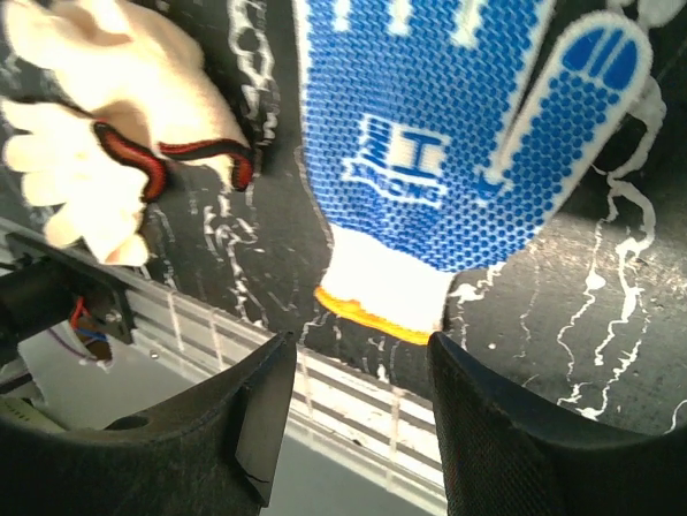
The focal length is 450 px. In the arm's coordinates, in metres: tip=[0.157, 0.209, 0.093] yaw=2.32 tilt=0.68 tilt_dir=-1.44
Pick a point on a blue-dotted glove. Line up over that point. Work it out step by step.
Blue-dotted glove: pixel (435, 183)
Where the gripper would land: (448, 264)
Error right in the picture ≈ -0.012 m
Error up in the picture ≈ 0.033 m
Picture right, in the arm's axes = (cos(yaw), sin(yaw)) = (cos(2.32), sin(2.32)) = (-0.681, 0.732)
Picture up, in the arm's axes = (-sin(yaw), cos(yaw)) = (-0.732, -0.681)
Move = error right × picture right + error up × picture up = -0.012 × (-0.681, 0.732) + 0.033 × (-0.732, -0.681) = (-0.016, -0.031) m
Target = tip + move = (0.157, 0.209) + (-0.016, -0.031) = (0.141, 0.178) m
Distance to move = √((-0.016)² + (-0.031)²) = 0.035 m
Lined up to begin with (within 0.02 m)? 0.035 ≥ 0.02, so no
